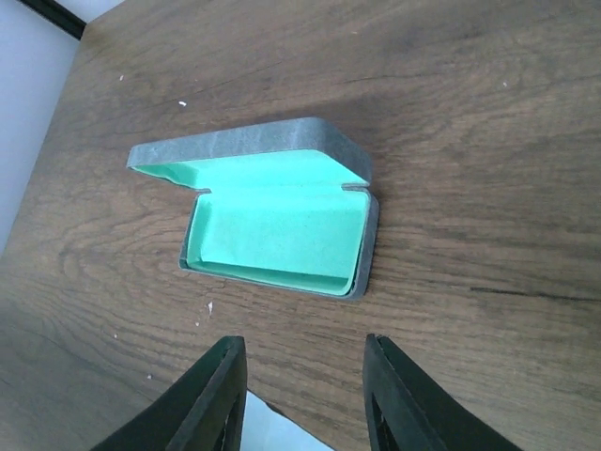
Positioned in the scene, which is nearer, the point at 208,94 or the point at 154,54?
the point at 208,94

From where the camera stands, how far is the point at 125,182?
42.0 cm

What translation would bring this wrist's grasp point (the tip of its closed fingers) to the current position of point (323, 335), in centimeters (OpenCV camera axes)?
(1.4, 3.4, 13.0)

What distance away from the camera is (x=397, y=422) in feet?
0.221

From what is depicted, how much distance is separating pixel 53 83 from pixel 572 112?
82.0 centimetres

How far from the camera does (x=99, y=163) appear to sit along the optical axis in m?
0.476

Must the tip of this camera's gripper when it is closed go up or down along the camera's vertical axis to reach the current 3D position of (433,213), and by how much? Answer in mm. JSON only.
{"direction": "up", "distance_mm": 41}

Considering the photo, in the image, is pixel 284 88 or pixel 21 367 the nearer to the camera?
pixel 284 88

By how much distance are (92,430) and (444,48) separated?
0.420 metres

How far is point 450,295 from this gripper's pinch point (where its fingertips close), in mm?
123

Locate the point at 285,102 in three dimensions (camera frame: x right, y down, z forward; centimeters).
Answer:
(-1.1, -10.2, 30.4)

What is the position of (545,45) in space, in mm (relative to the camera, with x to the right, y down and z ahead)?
(135, -99, 199)

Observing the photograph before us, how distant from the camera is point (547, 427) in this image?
0.506 feet

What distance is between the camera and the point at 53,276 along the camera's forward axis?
0.457 metres

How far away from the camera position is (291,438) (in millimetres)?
218

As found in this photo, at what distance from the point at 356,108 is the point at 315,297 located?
0.135 meters

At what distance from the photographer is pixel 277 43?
0.334 m

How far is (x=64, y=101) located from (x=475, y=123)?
67.7 cm

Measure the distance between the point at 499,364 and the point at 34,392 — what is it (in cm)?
47.0

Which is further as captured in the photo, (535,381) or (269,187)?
(269,187)

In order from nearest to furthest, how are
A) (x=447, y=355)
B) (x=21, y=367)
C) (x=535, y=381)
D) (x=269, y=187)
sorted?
(x=535, y=381)
(x=447, y=355)
(x=269, y=187)
(x=21, y=367)

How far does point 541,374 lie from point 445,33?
20.6 centimetres

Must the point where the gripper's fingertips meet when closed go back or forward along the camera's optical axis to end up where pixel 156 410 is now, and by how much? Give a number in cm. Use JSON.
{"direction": "back", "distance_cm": 3.6}

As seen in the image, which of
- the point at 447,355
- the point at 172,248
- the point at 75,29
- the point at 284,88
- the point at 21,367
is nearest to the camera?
the point at 447,355

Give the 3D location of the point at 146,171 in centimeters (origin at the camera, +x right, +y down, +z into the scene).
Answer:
(-11.0, -3.9, 26.4)

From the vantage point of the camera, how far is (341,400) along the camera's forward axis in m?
0.208

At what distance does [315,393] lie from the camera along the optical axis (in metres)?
0.218
